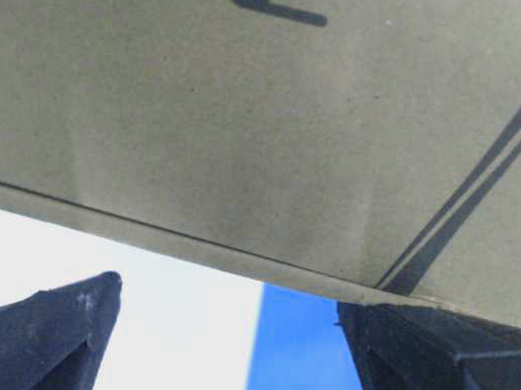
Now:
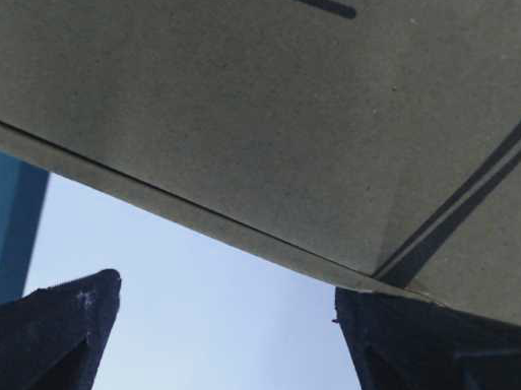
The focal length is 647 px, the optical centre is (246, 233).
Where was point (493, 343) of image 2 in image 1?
on the gripper
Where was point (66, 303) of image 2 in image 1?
on the gripper
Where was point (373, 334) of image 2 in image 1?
on the gripper
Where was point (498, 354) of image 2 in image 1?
on the gripper
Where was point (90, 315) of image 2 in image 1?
on the gripper
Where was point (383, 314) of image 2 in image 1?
on the gripper
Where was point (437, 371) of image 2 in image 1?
on the gripper
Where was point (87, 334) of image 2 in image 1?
on the gripper
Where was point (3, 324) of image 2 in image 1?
on the gripper
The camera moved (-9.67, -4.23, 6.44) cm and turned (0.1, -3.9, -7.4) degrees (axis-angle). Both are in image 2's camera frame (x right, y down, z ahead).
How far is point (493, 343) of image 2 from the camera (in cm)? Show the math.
Match in image 1: it moves with the camera, so can't triangulate
Estimated depth ~ 9.4 cm
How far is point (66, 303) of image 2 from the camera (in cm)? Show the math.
Match in image 1: it moves with the camera, so can't triangulate
Estimated depth ~ 12.7 cm
